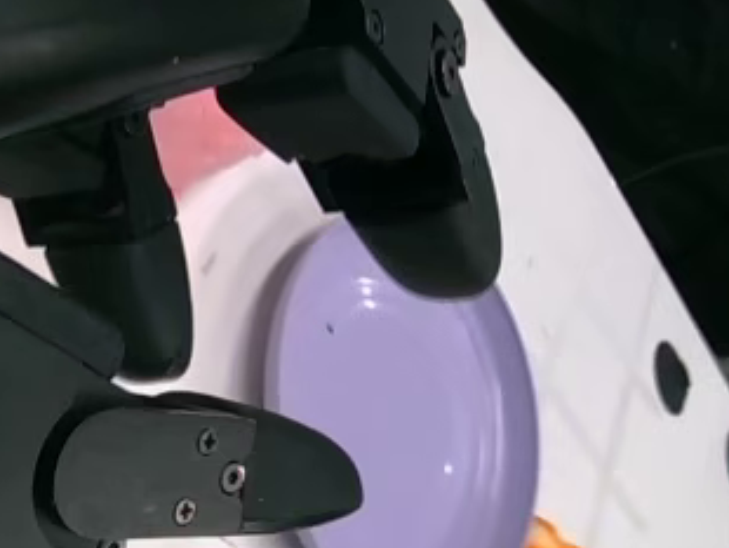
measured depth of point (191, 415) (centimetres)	11.3
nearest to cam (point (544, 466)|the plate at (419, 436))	plate at (419, 436)
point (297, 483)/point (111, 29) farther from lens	point (297, 483)
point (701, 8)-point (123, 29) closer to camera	point (123, 29)
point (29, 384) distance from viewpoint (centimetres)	9.3
